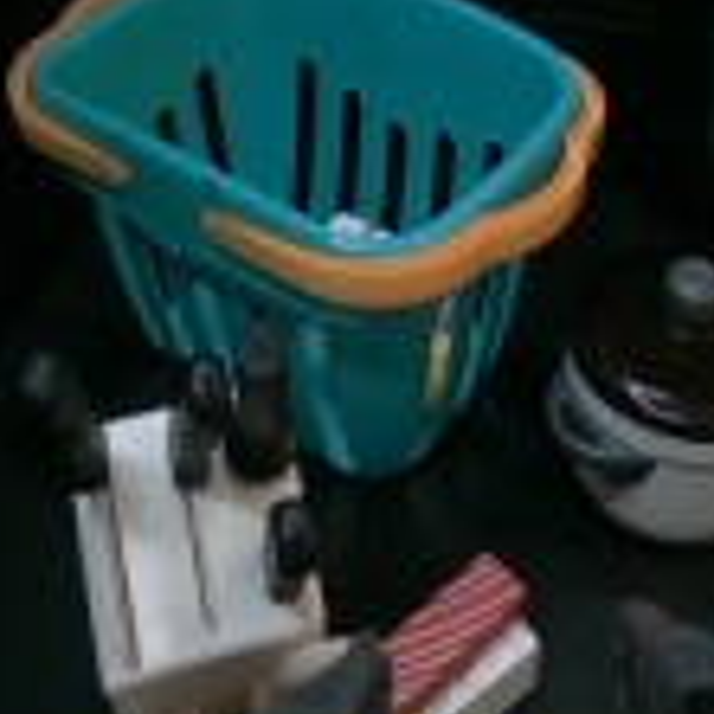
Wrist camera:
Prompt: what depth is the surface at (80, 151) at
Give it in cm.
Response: Approx. 40.8 centimeters

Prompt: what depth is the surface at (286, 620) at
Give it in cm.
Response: Approx. 27.9 centimeters

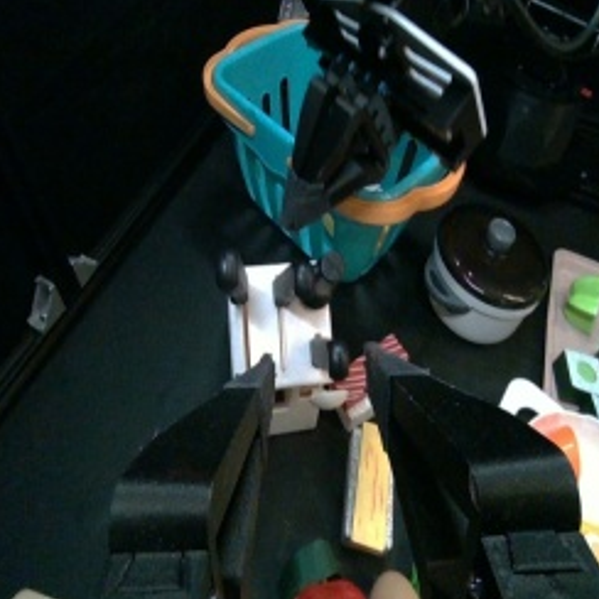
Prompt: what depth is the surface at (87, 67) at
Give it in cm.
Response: Approx. 31.1 centimeters

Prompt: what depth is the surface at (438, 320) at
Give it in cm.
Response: Approx. 37.3 centimeters

